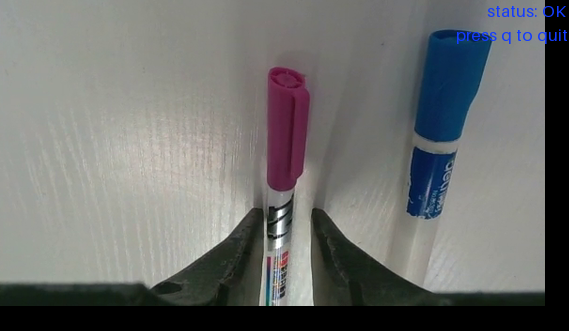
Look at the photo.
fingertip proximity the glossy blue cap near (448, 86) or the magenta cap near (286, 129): the magenta cap
